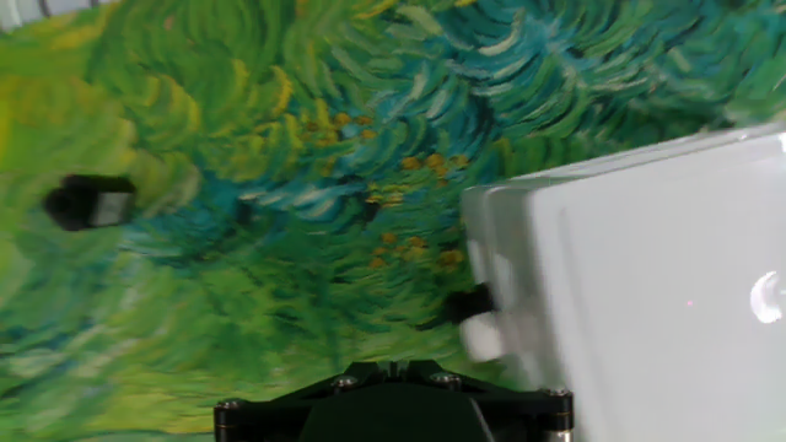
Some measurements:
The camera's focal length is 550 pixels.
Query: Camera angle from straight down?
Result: 5 degrees
